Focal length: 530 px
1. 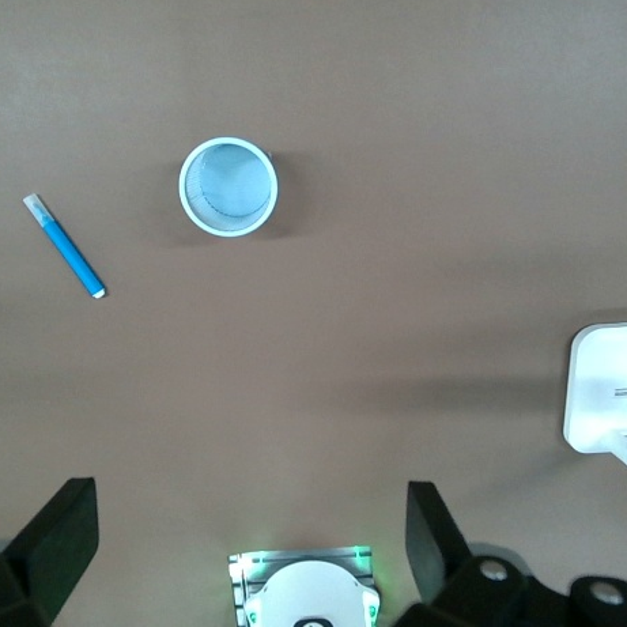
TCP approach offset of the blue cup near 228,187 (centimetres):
42.2
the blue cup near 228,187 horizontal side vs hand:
left
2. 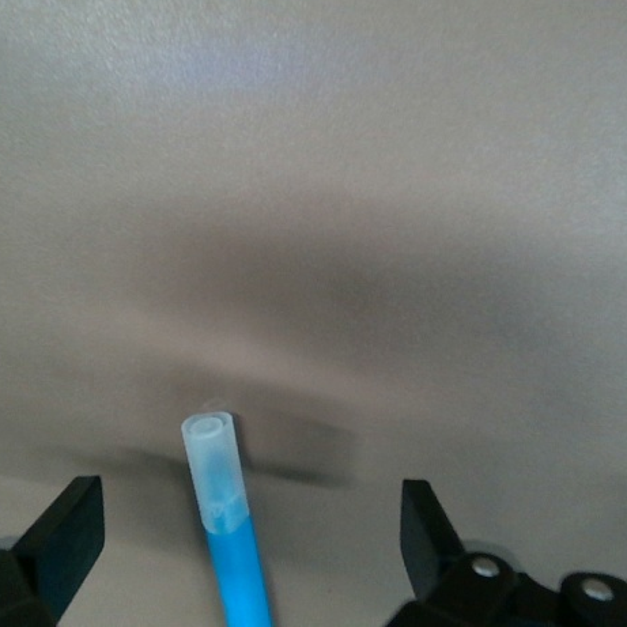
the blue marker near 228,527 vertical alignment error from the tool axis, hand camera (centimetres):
down by 1.1
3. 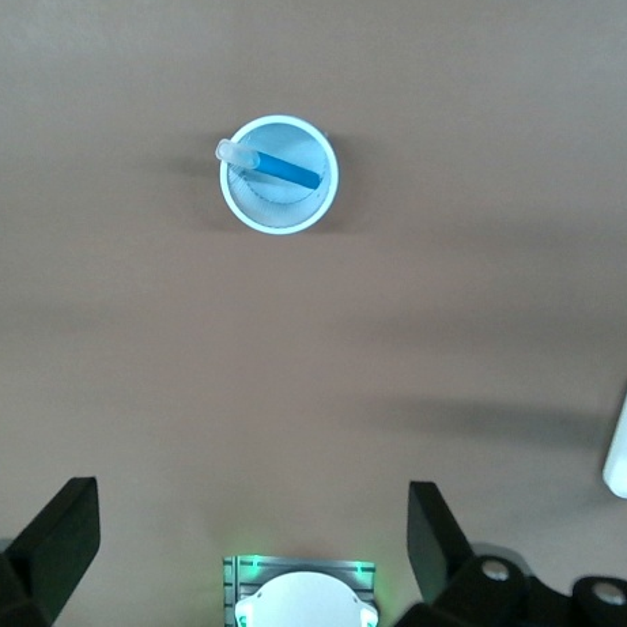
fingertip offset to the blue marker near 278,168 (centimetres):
right by 0.1, up by 13.6, forward by 28.0
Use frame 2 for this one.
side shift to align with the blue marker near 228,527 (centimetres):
left by 0.9
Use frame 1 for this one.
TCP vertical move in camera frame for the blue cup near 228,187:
up
